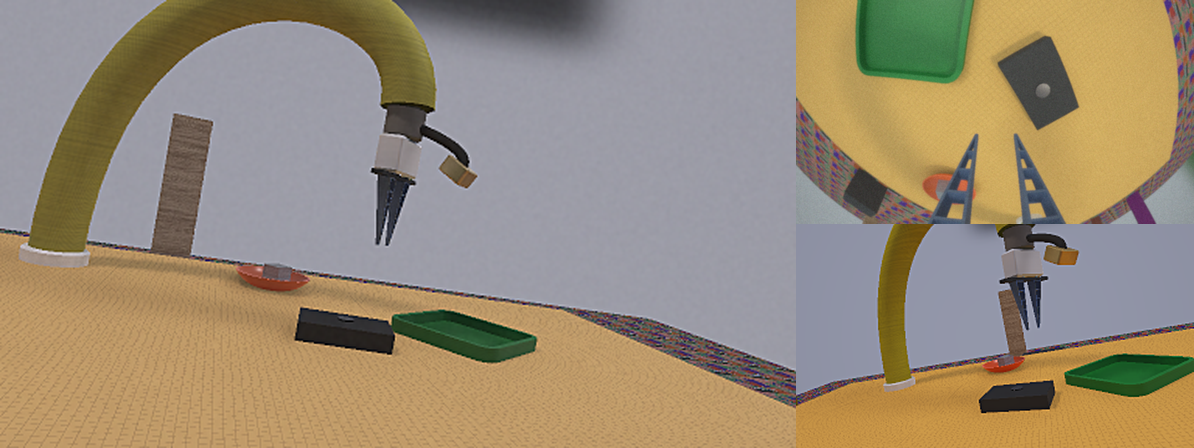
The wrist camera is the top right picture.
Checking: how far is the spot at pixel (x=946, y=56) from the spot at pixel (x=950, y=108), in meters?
0.081

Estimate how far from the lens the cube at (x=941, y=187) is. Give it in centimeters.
30.9

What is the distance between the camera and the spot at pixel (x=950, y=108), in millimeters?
246

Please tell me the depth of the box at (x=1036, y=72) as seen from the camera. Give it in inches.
7.8

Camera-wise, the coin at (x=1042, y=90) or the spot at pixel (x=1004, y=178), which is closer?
coin at (x=1042, y=90)

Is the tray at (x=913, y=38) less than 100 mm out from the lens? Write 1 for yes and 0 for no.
0

